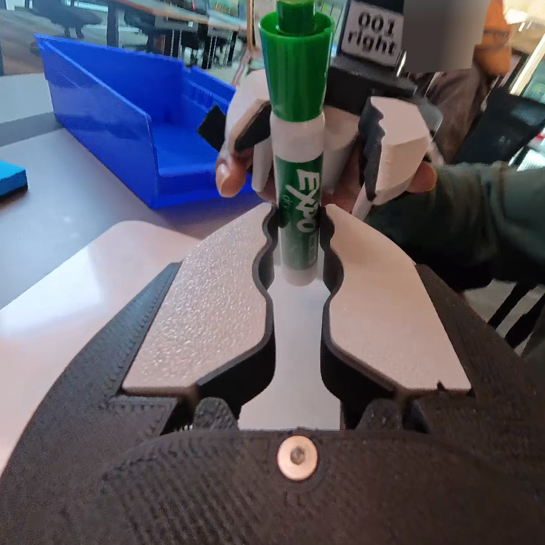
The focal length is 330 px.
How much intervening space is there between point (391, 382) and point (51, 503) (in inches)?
2.26

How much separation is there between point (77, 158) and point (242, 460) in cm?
45.6

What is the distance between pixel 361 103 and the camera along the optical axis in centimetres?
17.7

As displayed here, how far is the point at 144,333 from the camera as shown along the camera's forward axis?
0.079 meters

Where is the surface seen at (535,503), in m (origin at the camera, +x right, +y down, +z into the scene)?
(0.039, 0.033, 0.050)

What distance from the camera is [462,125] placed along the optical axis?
32.67 inches

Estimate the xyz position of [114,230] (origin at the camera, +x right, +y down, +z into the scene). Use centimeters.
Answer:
(-14.5, -4.4, 31.9)

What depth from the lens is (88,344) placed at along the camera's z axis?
7.8 cm

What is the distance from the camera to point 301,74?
0.076 m

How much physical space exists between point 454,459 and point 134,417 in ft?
0.175

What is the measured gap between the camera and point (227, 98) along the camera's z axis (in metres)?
0.498

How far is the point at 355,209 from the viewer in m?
0.156

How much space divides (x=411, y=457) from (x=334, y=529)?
0.049 feet

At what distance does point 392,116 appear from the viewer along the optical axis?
138 mm

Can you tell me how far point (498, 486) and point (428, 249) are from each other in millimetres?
353

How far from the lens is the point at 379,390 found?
2.65 inches

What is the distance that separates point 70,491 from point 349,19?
0.789 ft

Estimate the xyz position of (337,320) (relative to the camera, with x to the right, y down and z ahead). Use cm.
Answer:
(1.6, 1.0, 7.9)
